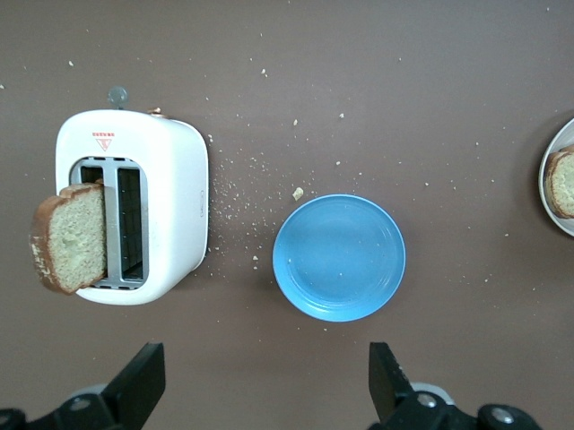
The TCP must translate sideways to align with the blue plate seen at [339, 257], by three inches to the right.
Depth-wise, along the approach, the toaster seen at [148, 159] lies in front of the fingers by eight inches.
Looking through the camera, the blue plate is about twenty-one inches away.
Along the tool axis, the slice seen at [68, 224] sits beyond the tool tip by seven inches.
The horizontal offset in the image from the tool tip to the slice seen at [68, 224] is eight inches to the left.
The lateral move that lines the hand up with the toaster is six inches to the left.
